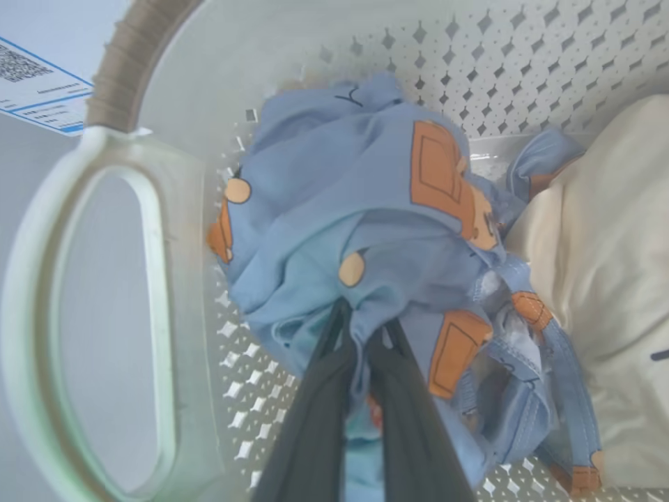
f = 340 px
**Which one is closer to the lens, the point at (x=298, y=51) or the point at (x=522, y=85), in this image? Answer in JSON.**
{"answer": "point at (x=298, y=51)"}

**In this picture, how far from the camera is the point at (x=54, y=427) (centimeters)? Round it. Answer in JSON.**
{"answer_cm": 10}

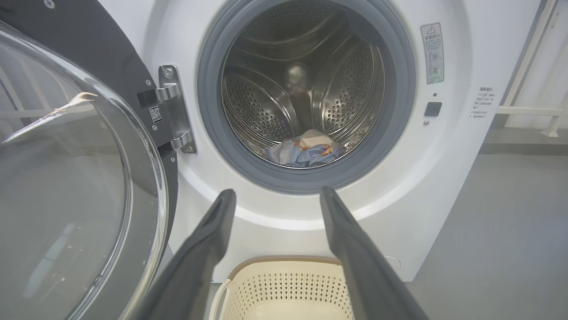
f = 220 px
**Which one is closer to the lens, the point at (x=242, y=251) or the point at (x=60, y=203), in this image? Answer in JSON.**
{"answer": "point at (x=60, y=203)"}

**In this picture, how far from the camera is the point at (x=83, y=61) (centimeters)? Round it. Answer in JSON.**
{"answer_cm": 19}

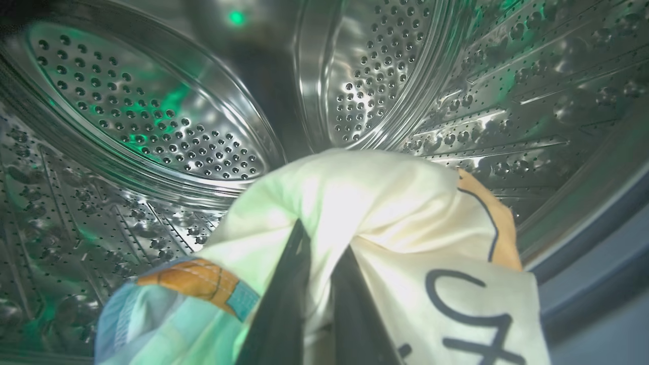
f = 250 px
**In this picture, how far from the camera is the point at (x=289, y=283) (centimeters)? Round it. Answer in JSON.**
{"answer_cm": 7}

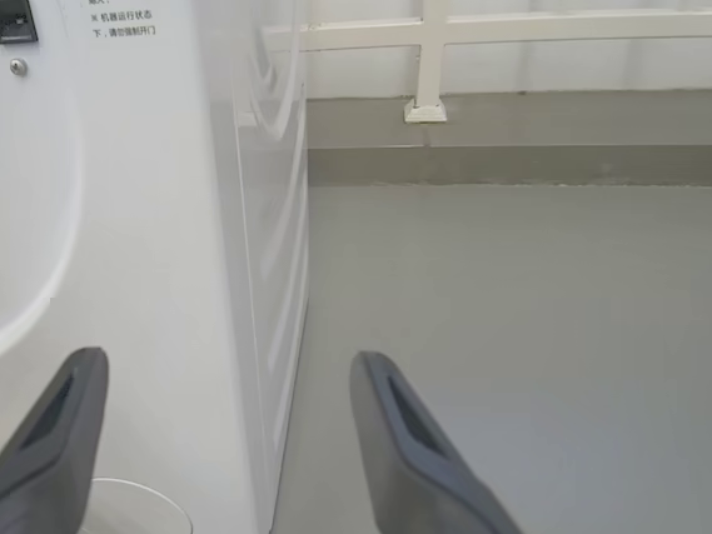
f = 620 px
**In this picture, how far from the camera is the point at (x=158, y=14) (centimeters)? Round it. Answer in JSON.**
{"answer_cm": 24}

